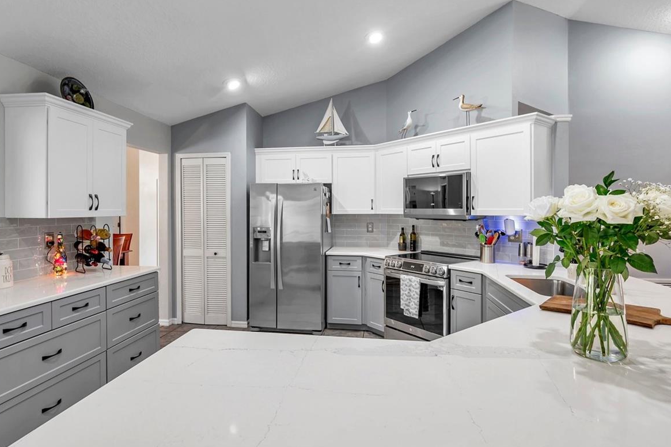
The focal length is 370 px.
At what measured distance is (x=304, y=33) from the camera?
2.90 metres

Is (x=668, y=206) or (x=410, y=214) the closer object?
(x=668, y=206)

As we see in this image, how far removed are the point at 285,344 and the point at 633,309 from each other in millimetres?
1451

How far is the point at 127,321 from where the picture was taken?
276 centimetres

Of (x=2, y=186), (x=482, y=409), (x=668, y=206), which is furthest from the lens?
(x=2, y=186)

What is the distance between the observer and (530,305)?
212 cm

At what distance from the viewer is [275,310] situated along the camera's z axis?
422 cm

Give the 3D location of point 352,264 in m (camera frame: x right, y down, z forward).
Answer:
(0.18, 0.47, 4.23)

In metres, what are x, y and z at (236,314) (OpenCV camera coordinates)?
(-1.19, 1.08, 4.37)

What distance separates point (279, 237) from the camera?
4132 millimetres

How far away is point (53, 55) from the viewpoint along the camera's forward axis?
2395 mm

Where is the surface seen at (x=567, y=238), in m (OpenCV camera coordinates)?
(0.69, 0.04, 1.13)

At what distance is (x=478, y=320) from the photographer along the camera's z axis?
10.0 feet

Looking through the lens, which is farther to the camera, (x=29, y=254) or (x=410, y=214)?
(x=410, y=214)

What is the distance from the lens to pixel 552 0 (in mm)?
3342

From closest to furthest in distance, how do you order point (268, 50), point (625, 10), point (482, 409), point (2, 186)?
point (482, 409) → point (2, 186) → point (268, 50) → point (625, 10)

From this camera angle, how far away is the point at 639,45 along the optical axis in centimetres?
397

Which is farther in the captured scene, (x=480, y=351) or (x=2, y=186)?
(x=2, y=186)

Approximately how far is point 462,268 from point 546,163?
1.13 m

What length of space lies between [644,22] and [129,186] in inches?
246

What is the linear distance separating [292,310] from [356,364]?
10.5 ft

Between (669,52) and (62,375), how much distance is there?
6177mm

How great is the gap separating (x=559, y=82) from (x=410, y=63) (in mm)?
1578
